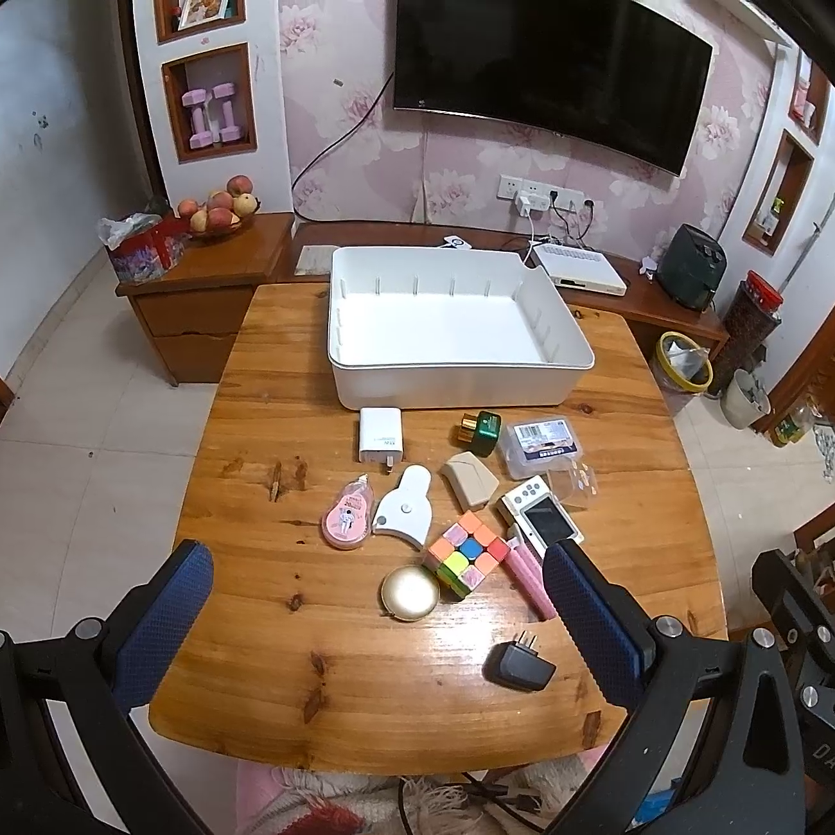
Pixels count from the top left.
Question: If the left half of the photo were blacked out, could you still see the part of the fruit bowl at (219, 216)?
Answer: no

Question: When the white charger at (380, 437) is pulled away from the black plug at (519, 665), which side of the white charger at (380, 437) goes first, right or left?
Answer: left

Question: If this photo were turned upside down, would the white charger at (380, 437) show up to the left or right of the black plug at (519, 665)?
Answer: right

